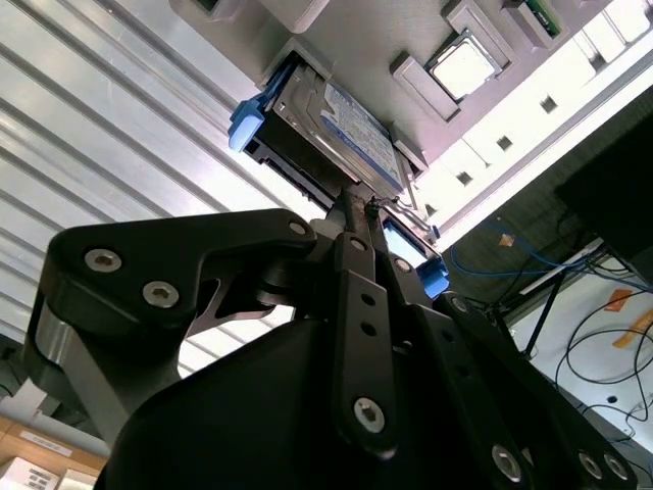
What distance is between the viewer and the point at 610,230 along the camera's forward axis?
3.258 ft

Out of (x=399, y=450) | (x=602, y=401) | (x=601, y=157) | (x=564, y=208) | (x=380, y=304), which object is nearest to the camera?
(x=399, y=450)

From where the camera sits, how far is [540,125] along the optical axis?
0.307 metres

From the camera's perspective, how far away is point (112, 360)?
0.236 ft

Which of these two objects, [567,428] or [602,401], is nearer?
[567,428]

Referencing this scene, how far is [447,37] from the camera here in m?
0.270

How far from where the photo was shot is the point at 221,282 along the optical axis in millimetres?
101

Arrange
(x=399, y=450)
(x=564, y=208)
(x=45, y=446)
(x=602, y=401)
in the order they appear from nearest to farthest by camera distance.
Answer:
(x=399, y=450), (x=45, y=446), (x=564, y=208), (x=602, y=401)

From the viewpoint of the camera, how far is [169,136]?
1.052 ft

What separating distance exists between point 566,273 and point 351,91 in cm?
118.5

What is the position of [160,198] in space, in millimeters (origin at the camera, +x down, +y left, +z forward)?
(-38, 143, 350)

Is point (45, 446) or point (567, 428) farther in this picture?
point (45, 446)

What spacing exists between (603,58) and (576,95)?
2.7 cm

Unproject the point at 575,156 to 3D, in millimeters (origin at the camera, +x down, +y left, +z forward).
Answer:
(-245, -714, 1139)

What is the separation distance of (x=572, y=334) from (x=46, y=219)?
4.926 ft

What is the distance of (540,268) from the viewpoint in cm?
133.6

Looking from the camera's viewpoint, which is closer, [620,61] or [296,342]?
[296,342]

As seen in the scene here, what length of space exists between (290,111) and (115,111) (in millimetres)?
215

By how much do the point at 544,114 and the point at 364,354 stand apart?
299mm

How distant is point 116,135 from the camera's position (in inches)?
12.65

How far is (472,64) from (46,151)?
33.8 centimetres

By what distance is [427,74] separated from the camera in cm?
27.6

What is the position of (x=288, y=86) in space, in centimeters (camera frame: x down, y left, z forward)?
(-7.3, 1.7, 18.7)
